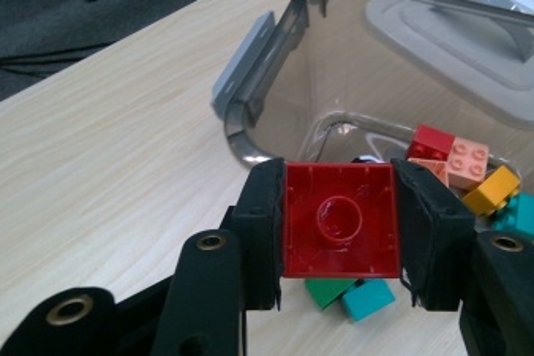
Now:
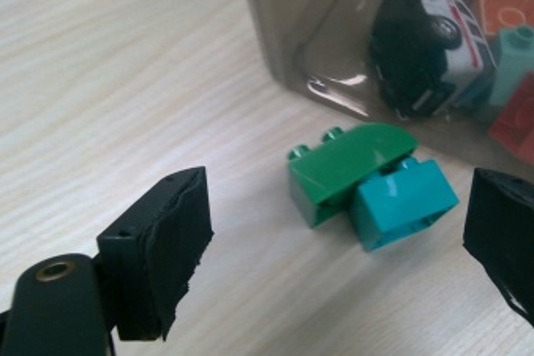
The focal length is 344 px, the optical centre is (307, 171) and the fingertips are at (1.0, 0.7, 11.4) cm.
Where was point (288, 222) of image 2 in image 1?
[306, 310]
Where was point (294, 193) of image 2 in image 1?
[308, 293]
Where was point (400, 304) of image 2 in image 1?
[372, 353]
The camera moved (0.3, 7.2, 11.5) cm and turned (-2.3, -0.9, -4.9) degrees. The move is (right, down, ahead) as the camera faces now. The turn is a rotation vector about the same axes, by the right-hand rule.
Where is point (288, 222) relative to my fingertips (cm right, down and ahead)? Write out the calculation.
Same point in image 1: (306, 310)
Lens distortion: small
With the camera's turn undone = (306, 310) rotated by (2.3, 0.9, 4.9) degrees = (300, 294)
Disparity in y = 294 - 222 = 72 px
Pixels from centre = 294 - 171 = 123 px
Depth = (focal length · move down - pixels from centre · move ahead) / disparity = (344 · 7.2 - 123 · 11.5) / 72 = (2476.8 - 1414.5) / 72 = 1062.3 / 72 = 14.8 cm
Right of the camera = (x - centre x) · depth / focal length = (288 - 307) · 14.8 / 344 = -0.8 cm
Down from the camera = (y - centre y) · depth / focal length = (222 - 171) · 14.8 / 344 = 2.2 cm
From the fingertips = (right, down, depth) - fingertips = (-0.8, 2.2, 14.8) - (1.0, 0.7, 11.4) = (-1.8, 1.5, 3.4) cm
Between the fingers? no
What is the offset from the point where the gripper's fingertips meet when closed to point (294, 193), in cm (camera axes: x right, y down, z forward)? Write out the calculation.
Same point in image 1: (308, 293)
Lens distortion: small
With the camera's turn undone = (308, 293) rotated by (2.3, 0.9, 4.9) degrees = (304, 278)
Disparity in y = 278 - 193 = 85 px
Pixels from centre = 278 - 171 = 107 px
Depth = (focal length · move down - pixels from centre · move ahead) / disparity = (344 · 7.2 - 107 · 11.5) / 85 = (2476.8 - 1230.5) / 85 = 1246.3 / 85 = 14.7 cm
Right of the camera = (x - centre x) · depth / focal length = (294 - 307) · 14.7 / 344 = -0.6 cm
Down from the camera = (y - centre y) · depth / focal length = (193 - 171) · 14.7 / 344 = 0.9 cm
From the fingertips = (right, down, depth) - fingertips = (-0.6, 0.9, 14.7) - (1.0, 0.7, 11.4) = (-1.6, 0.2, 3.3) cm
Between the fingers? no
